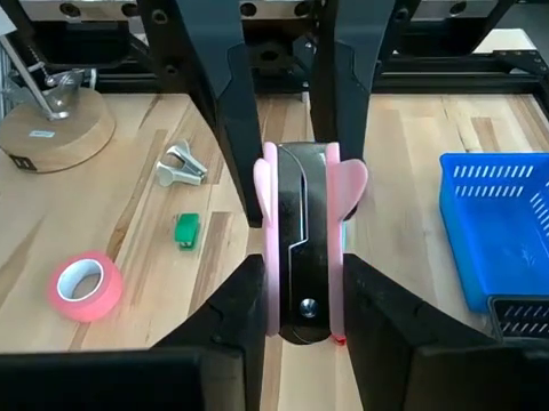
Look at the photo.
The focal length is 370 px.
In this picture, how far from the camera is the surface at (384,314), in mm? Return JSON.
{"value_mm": 70}
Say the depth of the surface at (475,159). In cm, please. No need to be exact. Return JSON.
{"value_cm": 37}
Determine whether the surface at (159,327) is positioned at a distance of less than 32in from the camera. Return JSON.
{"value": true}
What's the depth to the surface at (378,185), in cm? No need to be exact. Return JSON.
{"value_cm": 42}
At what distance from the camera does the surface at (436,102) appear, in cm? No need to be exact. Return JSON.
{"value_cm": 52}
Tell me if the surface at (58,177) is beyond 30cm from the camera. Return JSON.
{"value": true}
